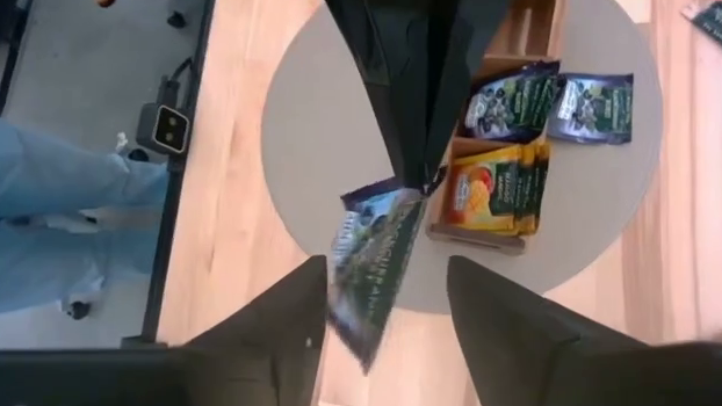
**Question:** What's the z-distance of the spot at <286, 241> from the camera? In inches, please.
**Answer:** about 15.2 inches

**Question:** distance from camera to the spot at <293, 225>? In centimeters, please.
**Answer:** about 38.6 centimeters

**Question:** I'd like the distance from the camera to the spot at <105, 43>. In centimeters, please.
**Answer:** about 169.2 centimeters

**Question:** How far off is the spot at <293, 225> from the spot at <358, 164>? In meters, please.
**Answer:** about 0.091 meters

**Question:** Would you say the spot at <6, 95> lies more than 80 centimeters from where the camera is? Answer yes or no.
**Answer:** yes

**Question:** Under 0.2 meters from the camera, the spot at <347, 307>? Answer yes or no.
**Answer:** yes

